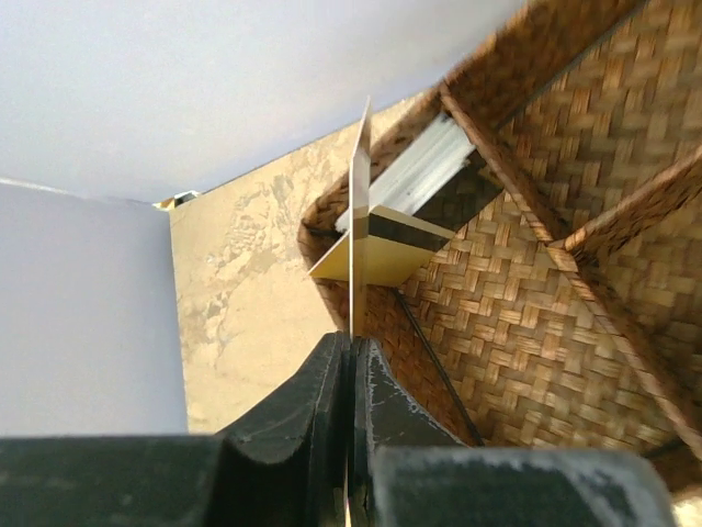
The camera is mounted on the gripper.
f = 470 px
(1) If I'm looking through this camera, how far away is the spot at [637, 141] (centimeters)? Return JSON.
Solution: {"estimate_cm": 23.1}
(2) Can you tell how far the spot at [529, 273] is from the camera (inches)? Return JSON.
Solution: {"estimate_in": 10.2}
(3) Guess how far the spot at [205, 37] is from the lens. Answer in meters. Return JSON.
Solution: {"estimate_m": 0.256}
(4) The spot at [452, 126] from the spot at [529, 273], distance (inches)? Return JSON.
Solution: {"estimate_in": 3.7}
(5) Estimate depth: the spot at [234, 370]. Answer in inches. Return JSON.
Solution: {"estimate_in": 15.9}
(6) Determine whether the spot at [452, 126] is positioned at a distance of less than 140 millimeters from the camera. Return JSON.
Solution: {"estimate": false}
